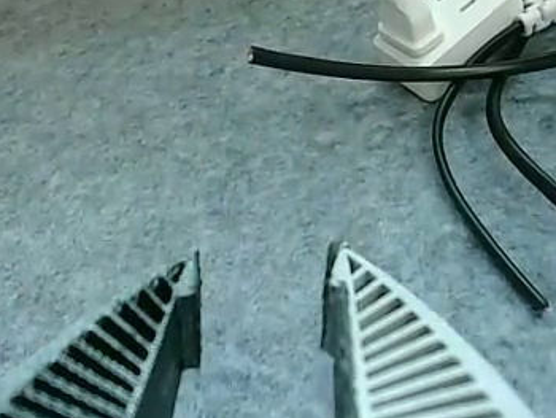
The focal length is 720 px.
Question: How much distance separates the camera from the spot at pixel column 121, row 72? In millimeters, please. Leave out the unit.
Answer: 333

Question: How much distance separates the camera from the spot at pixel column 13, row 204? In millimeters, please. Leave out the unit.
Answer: 288

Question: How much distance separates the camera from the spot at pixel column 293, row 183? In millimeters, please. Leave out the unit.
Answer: 252

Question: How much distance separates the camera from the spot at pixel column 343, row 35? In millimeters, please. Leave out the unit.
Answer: 302

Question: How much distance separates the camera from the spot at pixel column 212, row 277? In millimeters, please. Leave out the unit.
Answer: 234

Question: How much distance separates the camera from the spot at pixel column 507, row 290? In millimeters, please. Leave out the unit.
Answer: 200

